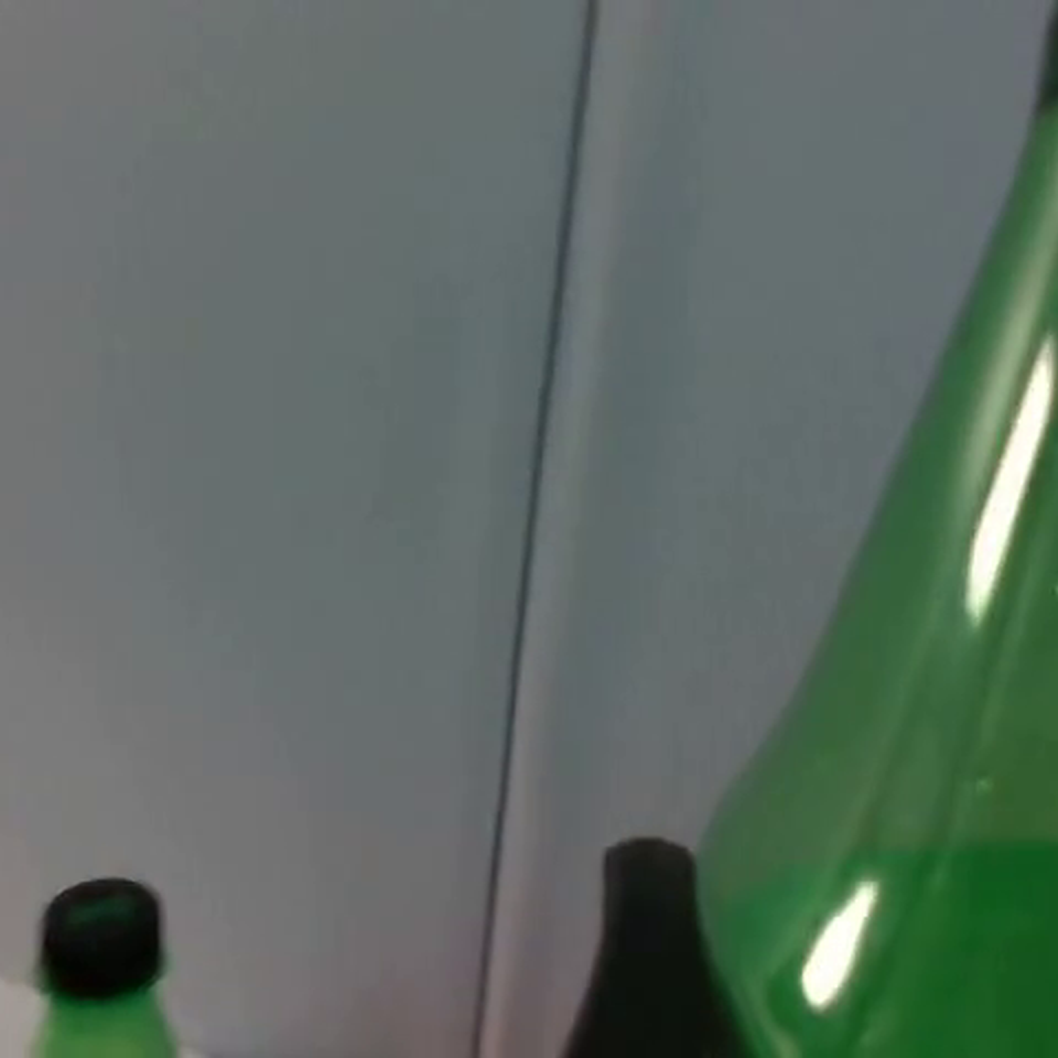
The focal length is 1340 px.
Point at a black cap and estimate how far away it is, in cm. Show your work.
Location: (100, 948)
Edges: (42, 940), (159, 940)
Apparent span = 159 − 42 = 117 px
True span ≈ 2.7 cm
Distance = focal length × true span / apparent span = 1340 × 2.7 / 117 = 30.9 cm
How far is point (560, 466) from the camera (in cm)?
46.4
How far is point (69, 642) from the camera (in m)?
0.588
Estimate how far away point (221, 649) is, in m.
0.553
